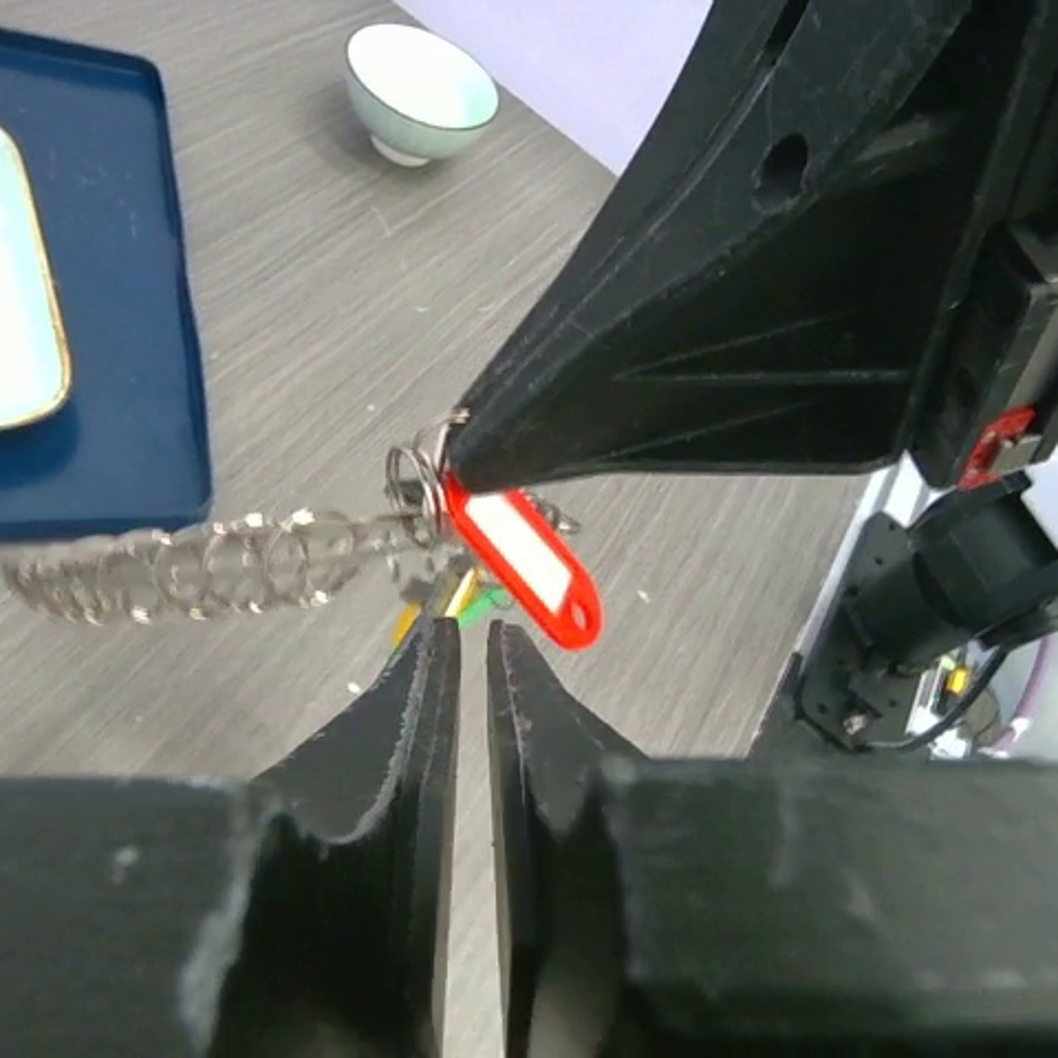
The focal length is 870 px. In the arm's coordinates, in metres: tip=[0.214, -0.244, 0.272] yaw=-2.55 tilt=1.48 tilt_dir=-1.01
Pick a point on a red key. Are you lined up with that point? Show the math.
Red key: at (527, 569)
Going straight down, the gripper lands at: (266, 916)
Error right in the picture ~ 0.014 m
Error up in the picture ~ 0.022 m
Picture right, in the arm's axes = (cos(yaw), sin(yaw)) = (cos(-2.55), sin(-2.55)) = (-0.830, -0.558)
Picture up, in the arm's axes = (-sin(yaw), cos(yaw)) = (0.558, -0.830)
Move = error right * picture right + error up * picture up = 0.014 * (-0.830, -0.558) + 0.022 * (0.558, -0.830) = (0.001, -0.026) m
Target = tip + move = (0.214, -0.244) + (0.001, -0.026) = (0.215, -0.270) m
Length of the move = sqrt(0.001**2 + (-0.026)**2) = 0.026 m
Lined up (within 0.02 m)? 0.026 >= 0.02, so no
